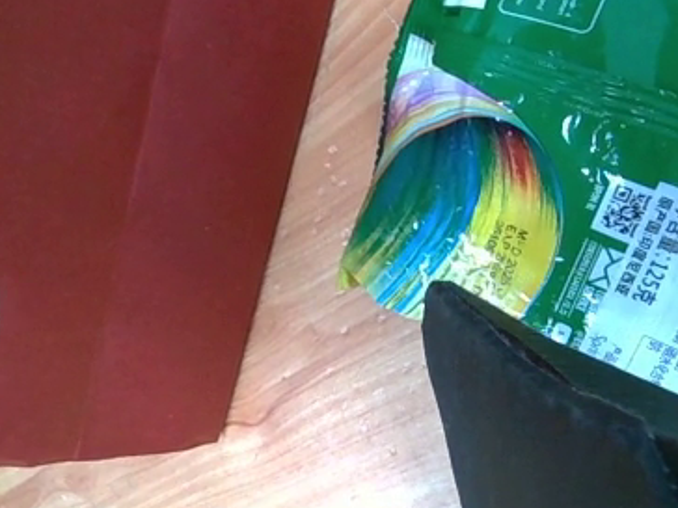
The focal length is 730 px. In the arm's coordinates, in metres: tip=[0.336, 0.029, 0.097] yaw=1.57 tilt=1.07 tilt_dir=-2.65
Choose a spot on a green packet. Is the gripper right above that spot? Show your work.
Green packet: at (634, 118)
Going straight down, the gripper lands at: (350, 281)
Offset right in the image ≈ 0.069 m
Offset up in the image ≈ 0.037 m
Image right, in the arm's axes = (cos(yaw), sin(yaw)) = (cos(1.57), sin(1.57)) = (0.001, 1.000)
Image up, in the arm's axes = (-sin(yaw), cos(yaw)) = (-1.000, 0.001)
Move = offset right × image right + offset up × image up = 0.069 × (0.001, 1.000) + 0.037 × (-1.000, 0.001) = (-0.037, 0.069) m
Target = tip + move = (0.336, 0.029) + (-0.037, 0.069) = (0.299, 0.098) m
Length of the move = √((-0.037)² + 0.069²) = 0.078 m
Lined up (within 0.02 m)? 0.078 ≥ 0.02, so no
